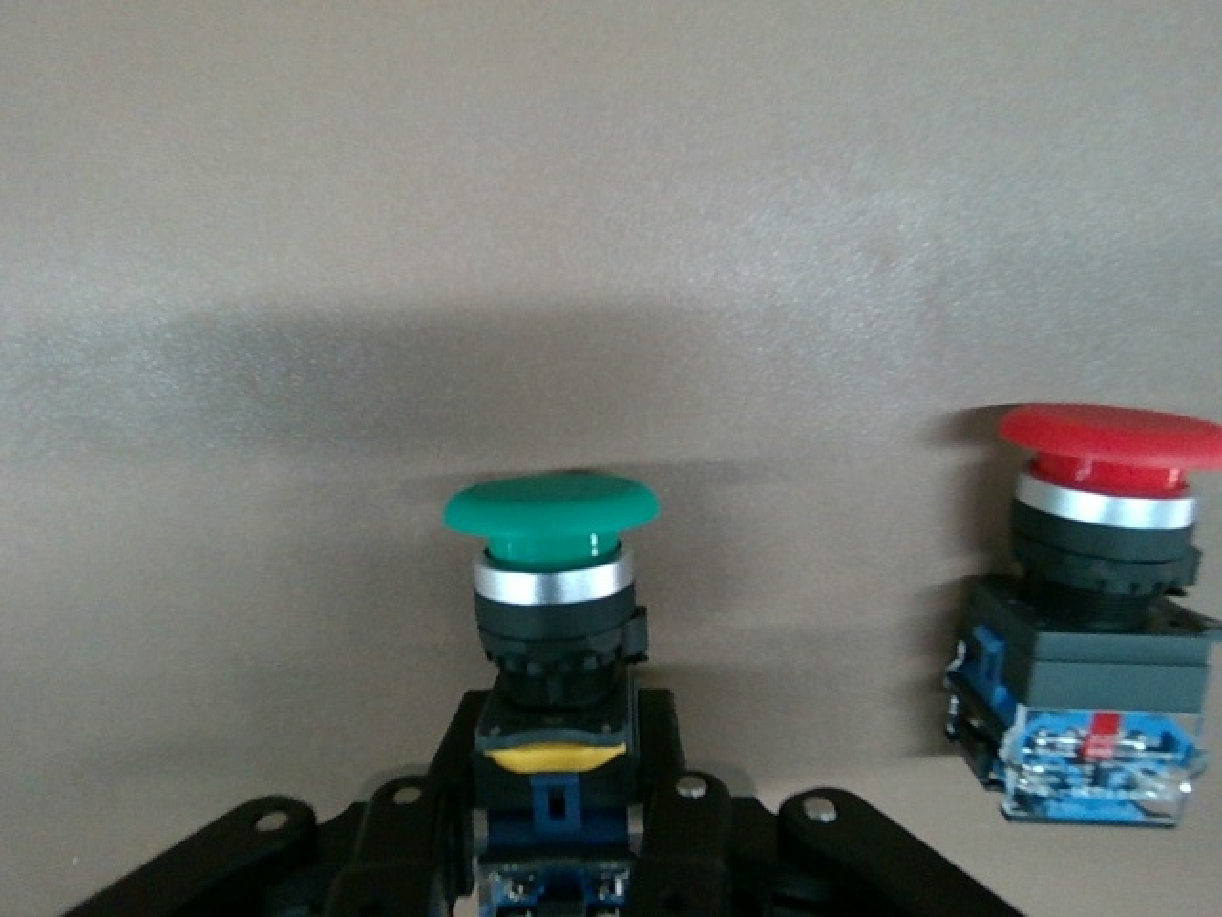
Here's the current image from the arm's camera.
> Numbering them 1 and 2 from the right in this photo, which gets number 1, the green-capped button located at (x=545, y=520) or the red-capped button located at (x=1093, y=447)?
the red-capped button
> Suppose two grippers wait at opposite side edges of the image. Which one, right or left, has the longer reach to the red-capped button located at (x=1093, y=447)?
left
